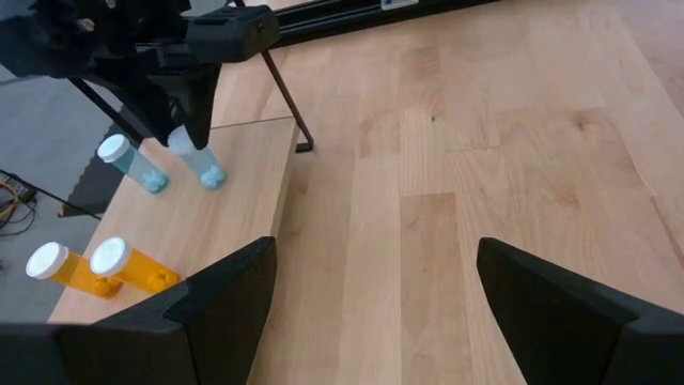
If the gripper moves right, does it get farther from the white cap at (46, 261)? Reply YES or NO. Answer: YES
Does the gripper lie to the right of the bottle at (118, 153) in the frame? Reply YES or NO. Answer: YES
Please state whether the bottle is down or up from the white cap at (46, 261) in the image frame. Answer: up
